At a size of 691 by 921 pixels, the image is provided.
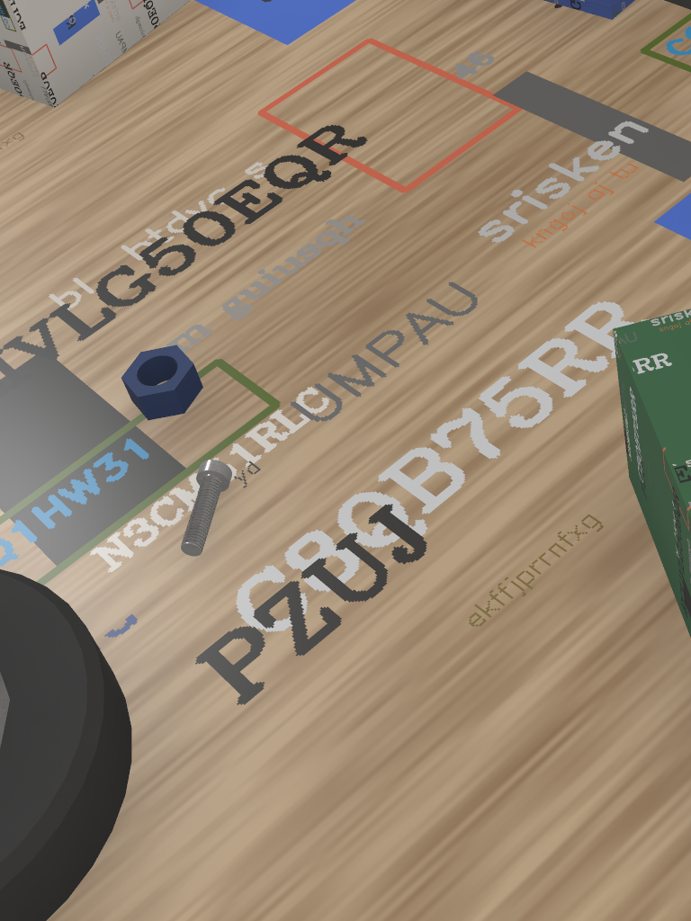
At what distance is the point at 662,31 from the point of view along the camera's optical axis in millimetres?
672

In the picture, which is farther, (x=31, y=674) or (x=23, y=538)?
(x=23, y=538)

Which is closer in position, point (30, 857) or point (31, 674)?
point (30, 857)

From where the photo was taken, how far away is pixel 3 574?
48.4 centimetres

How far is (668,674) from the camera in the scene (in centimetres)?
44.4

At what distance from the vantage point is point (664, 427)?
415 mm

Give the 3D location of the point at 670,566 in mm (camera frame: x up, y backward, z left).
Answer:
(-33, -453, -102)

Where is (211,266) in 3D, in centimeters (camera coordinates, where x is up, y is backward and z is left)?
(8.4, -62.6, 5.8)

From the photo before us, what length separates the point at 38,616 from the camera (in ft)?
1.534

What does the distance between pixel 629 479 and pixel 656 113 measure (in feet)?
0.688

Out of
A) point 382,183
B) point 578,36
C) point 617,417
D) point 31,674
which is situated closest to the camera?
point 31,674

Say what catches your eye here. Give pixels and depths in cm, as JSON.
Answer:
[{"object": "nut", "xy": [157, 372], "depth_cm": 57.9}]

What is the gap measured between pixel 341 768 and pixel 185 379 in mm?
183

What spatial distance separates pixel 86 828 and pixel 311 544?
0.129m

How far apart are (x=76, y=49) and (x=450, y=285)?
0.273 m

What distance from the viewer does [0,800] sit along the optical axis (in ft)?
1.388

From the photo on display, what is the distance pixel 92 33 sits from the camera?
2.433 ft

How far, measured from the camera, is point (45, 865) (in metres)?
0.418
